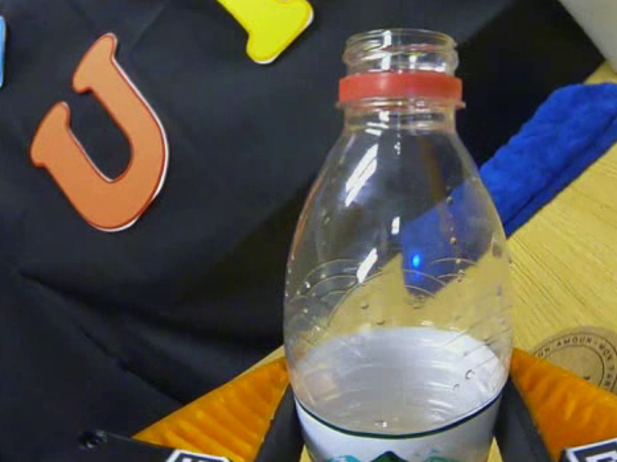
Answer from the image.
Prompt: If you stretched a string from the point at (64, 75) straight to the point at (471, 347), how long would it be?
Response: Approx. 73.9 cm.

Prompt: Could you estimate how far the point at (270, 169) is from the camera?
Response: Approx. 53.4 cm.

Prompt: Which is at a greater distance from the camera, the point at (286, 114) or the point at (370, 12)?
Response: The point at (286, 114).

